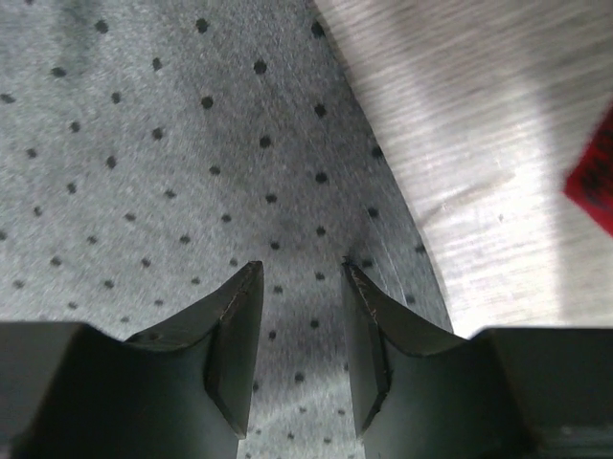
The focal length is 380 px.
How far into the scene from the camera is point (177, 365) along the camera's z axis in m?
0.06

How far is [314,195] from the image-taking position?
13.4cm

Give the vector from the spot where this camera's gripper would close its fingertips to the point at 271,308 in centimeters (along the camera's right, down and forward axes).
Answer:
(-1.3, 1.6, 1.1)

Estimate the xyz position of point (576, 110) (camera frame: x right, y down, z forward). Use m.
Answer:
(0.082, -0.036, 0.113)

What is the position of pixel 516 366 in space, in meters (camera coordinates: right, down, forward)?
(0.019, 0.012, 0.033)

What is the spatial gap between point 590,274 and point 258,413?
163 millimetres

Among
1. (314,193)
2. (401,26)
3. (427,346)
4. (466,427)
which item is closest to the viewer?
(466,427)

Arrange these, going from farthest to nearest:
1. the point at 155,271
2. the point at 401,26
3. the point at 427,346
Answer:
the point at 155,271 > the point at 401,26 > the point at 427,346

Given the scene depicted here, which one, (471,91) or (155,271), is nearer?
(471,91)

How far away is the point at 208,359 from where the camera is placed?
7.0 centimetres

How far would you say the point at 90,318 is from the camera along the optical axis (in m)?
0.17

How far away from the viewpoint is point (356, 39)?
0.11 metres

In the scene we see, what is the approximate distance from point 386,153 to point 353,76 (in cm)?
2.7

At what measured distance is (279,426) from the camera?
7.80 inches

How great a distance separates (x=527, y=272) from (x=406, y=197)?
0.184ft

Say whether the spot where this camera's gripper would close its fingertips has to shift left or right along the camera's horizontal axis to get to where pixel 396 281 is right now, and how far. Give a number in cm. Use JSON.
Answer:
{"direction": "right", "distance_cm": 3.8}

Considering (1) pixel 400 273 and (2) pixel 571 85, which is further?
(1) pixel 400 273

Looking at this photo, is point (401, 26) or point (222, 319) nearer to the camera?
point (222, 319)

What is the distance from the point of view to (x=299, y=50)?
0.11 meters

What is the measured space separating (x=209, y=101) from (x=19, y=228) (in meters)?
0.10

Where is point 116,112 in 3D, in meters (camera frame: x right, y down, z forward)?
(-0.067, -0.041, 0.131)

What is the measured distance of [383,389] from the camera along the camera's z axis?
0.234 feet

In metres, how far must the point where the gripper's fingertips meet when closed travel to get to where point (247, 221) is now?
0.03

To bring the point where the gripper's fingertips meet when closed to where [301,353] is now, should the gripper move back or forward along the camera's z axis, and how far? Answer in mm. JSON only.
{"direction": "forward", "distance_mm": 23}

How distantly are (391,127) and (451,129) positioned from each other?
1.9 centimetres

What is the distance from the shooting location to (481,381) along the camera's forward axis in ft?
0.13

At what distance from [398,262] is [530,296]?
0.177 ft
